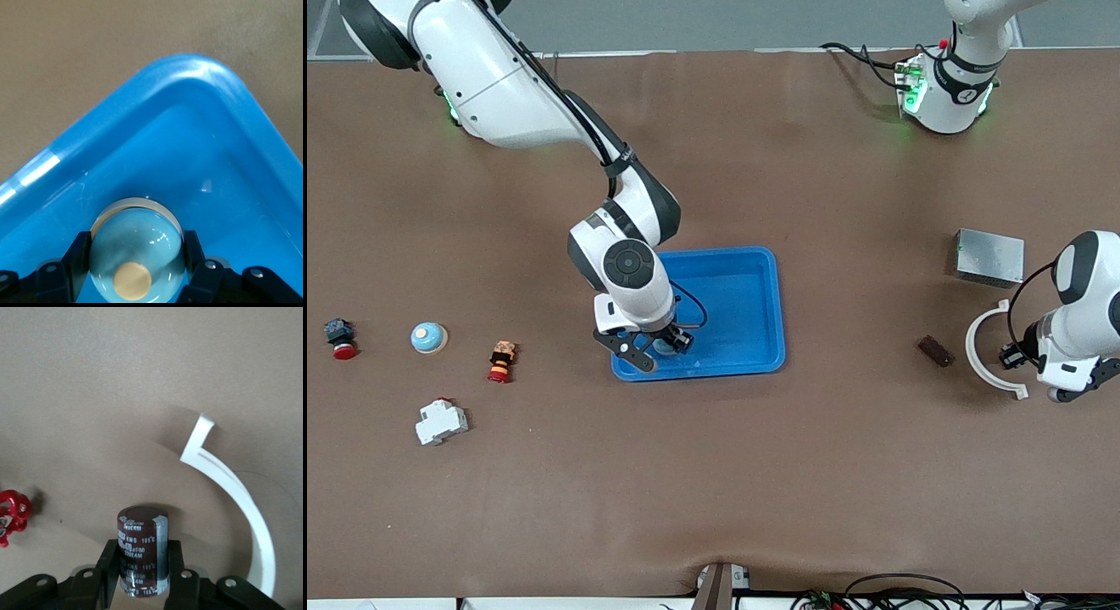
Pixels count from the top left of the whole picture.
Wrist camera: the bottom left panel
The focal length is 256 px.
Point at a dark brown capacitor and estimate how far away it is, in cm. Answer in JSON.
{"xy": [142, 549], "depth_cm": 14.0}
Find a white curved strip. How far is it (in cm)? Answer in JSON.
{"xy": [243, 504], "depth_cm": 14.0}
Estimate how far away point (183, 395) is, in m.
0.151
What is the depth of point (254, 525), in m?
0.142
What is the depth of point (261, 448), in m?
0.152
